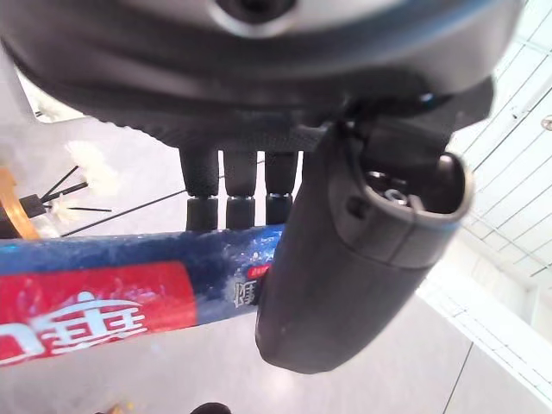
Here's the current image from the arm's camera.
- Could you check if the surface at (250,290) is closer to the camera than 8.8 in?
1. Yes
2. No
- 1
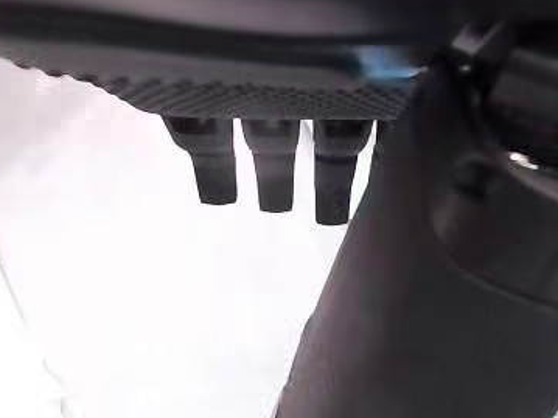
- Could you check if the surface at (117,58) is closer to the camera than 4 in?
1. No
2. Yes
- 2
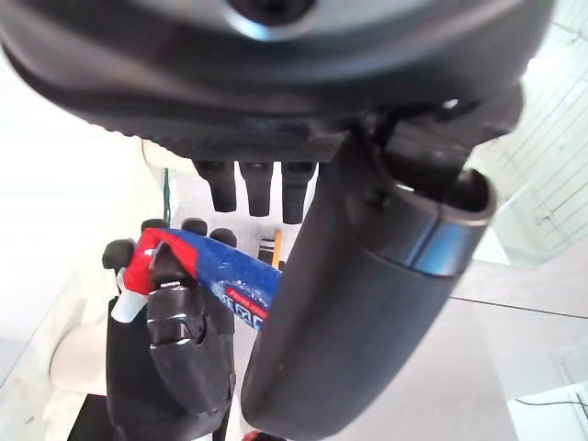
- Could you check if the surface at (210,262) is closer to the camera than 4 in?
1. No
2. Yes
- 1
